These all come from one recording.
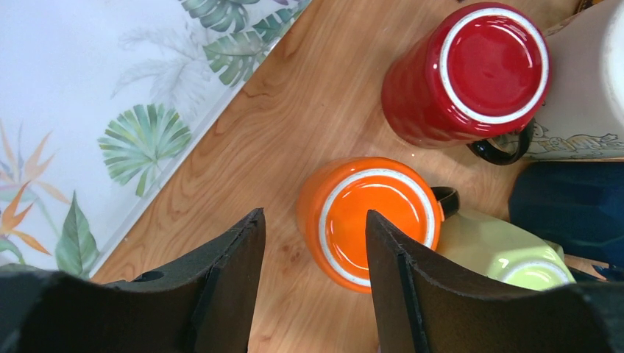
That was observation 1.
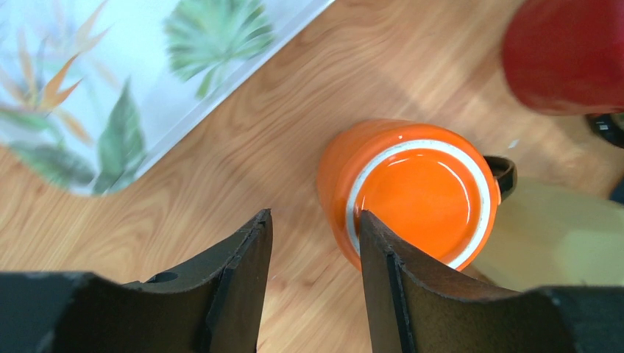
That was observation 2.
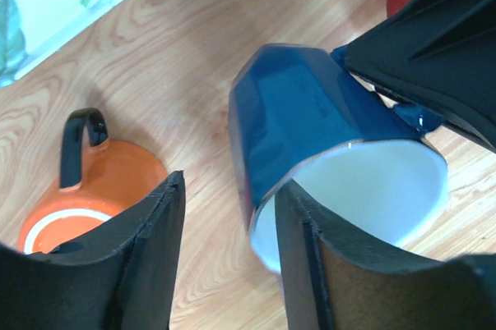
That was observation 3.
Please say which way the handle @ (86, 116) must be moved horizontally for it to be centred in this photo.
Right

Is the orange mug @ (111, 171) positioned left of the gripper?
Yes

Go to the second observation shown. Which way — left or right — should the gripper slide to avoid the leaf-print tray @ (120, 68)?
Right

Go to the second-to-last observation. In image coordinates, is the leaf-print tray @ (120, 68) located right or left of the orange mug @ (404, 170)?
Left

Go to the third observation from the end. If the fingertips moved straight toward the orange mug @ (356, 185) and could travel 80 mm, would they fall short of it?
No

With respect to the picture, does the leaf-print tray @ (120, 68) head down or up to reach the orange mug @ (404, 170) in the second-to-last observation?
Down

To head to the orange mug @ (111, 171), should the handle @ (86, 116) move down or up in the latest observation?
Down

